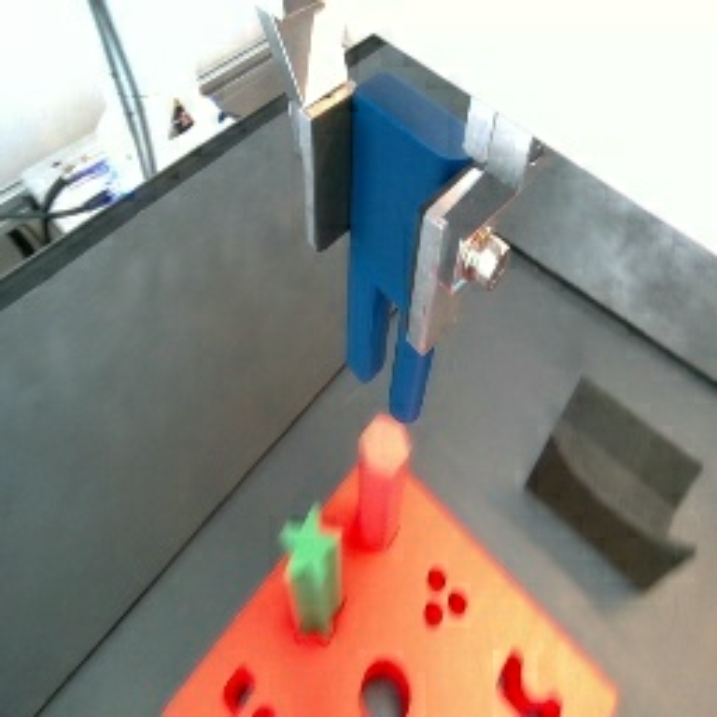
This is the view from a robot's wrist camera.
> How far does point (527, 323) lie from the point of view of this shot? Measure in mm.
537 mm from the camera.
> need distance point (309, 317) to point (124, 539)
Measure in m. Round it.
Looks like 0.23 m.
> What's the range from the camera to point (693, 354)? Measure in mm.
Depth: 495 mm.
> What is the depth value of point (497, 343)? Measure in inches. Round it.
It's about 21 in away.
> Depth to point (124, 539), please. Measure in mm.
About 376 mm from the camera.
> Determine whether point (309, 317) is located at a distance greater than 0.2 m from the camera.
Yes
